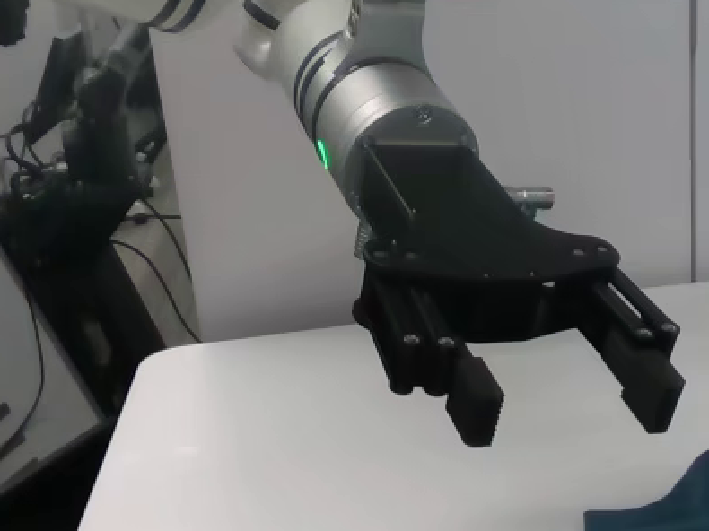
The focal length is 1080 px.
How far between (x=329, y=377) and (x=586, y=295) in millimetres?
389

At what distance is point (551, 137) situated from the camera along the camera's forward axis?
0.812 m

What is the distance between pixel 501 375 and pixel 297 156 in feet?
0.757

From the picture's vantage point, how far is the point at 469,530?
55.2 cm

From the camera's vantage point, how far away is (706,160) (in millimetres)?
822

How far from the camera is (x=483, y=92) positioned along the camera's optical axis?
2.617ft

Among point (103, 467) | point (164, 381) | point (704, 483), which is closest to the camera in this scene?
point (704, 483)

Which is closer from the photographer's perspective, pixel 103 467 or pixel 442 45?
pixel 103 467

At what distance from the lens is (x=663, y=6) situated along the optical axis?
2.561 ft

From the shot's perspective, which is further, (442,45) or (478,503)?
(442,45)

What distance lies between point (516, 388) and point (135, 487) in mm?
242

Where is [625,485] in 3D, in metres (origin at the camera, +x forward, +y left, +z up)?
(0.571, -0.143, -0.116)

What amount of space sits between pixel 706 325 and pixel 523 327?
1.370ft

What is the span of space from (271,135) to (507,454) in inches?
12.41

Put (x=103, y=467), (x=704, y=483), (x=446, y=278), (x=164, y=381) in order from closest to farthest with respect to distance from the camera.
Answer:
(x=446, y=278) < (x=704, y=483) < (x=103, y=467) < (x=164, y=381)

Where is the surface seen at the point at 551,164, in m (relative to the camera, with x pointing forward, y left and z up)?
(0.819, -0.150, 0.077)

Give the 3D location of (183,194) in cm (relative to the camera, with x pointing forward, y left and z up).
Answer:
(82.1, 12.8, 5.3)

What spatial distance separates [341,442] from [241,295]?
0.227 meters

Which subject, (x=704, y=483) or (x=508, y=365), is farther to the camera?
(x=508, y=365)

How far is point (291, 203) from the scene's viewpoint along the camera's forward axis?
0.827m

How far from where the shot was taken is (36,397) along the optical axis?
1695 mm

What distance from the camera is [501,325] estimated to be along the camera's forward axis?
37.5cm

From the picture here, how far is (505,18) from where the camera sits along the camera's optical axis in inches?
30.69
